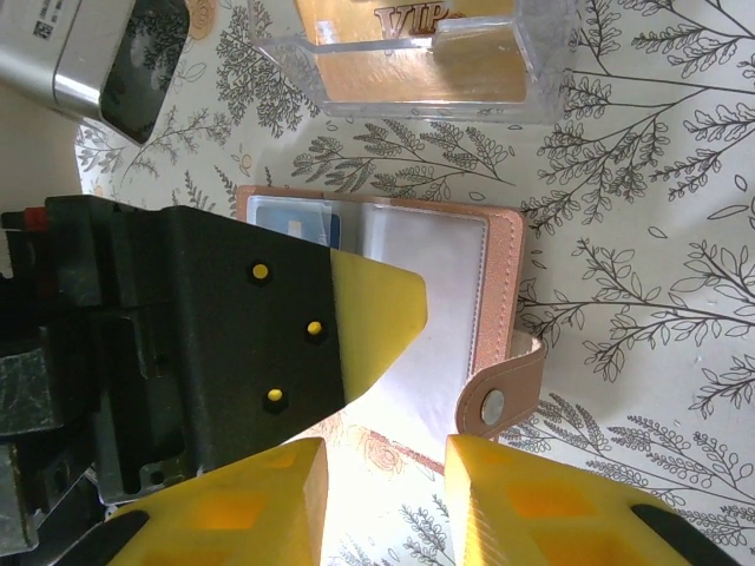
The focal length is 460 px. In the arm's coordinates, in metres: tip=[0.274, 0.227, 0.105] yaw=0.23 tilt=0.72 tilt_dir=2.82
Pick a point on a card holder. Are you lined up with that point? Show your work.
Card holder: at (484, 392)
Going straight down, the gripper lands at: (459, 410)
Error right in the image ≈ 0.004 m
Error up in the image ≈ 0.004 m
Image right, in the arm's axes = (cos(yaw), sin(yaw)) = (cos(0.23), sin(0.23)) = (0.974, 0.228)
Image up, in the arm's axes = (-sin(yaw), cos(yaw)) = (-0.228, 0.974)
Move = error right × image right + error up × image up = 0.004 × (0.974, 0.228) + 0.004 × (-0.228, 0.974) = (0.003, 0.005) m
Goal = tip + move = (0.274, 0.227) + (0.003, 0.005) = (0.277, 0.232) m
Length of the move = √(0.003² + 0.005²) = 0.006 m
Lined up (within 0.02 m)? 0.006 < 0.02, so yes
